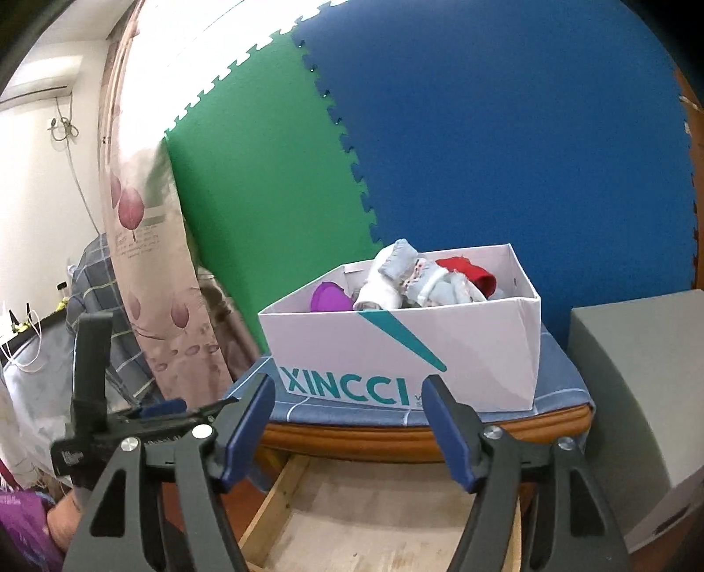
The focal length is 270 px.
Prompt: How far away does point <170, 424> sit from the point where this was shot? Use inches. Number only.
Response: 6

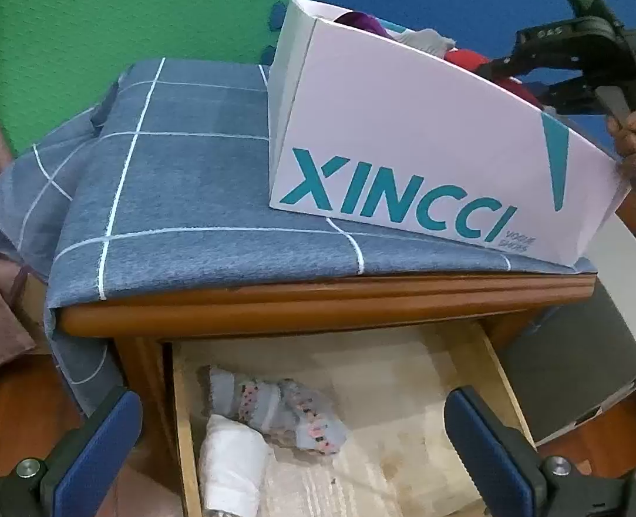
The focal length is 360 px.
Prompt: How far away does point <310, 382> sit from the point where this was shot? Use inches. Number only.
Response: 16

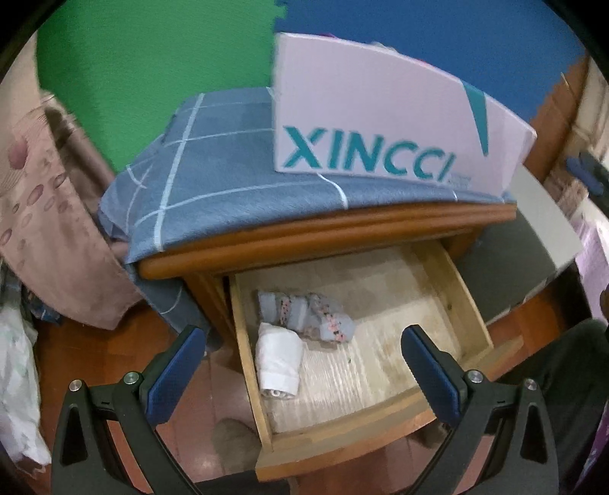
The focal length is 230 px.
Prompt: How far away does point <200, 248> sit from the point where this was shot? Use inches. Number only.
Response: 6

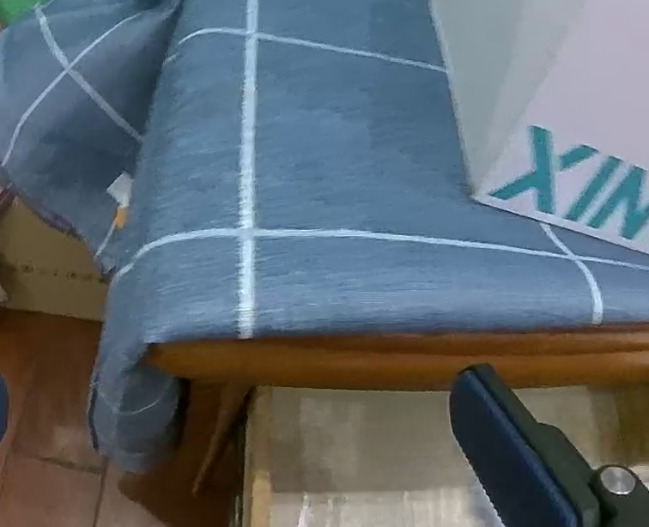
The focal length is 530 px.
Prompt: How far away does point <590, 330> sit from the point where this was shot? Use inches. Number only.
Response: 8

